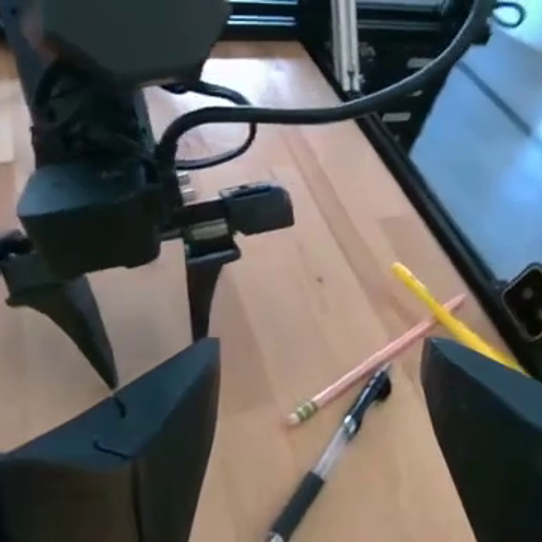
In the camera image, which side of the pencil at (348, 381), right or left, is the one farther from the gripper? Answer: right
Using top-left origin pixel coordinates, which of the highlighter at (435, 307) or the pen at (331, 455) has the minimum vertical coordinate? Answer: the highlighter
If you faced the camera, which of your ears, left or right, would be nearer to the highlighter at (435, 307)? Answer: left
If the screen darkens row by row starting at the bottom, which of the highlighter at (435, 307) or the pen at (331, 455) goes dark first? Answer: the pen
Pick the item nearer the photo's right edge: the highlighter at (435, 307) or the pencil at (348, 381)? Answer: the highlighter
